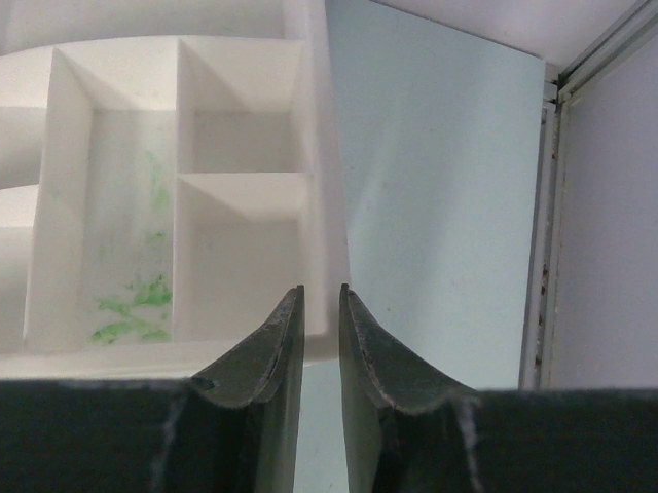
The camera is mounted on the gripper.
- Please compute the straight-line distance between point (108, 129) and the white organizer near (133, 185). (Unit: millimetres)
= 32
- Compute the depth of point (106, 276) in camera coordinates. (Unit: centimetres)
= 20.6
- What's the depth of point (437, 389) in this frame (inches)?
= 2.8
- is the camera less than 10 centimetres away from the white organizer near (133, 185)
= No
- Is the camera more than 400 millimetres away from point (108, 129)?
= No
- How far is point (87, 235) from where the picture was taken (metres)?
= 0.209
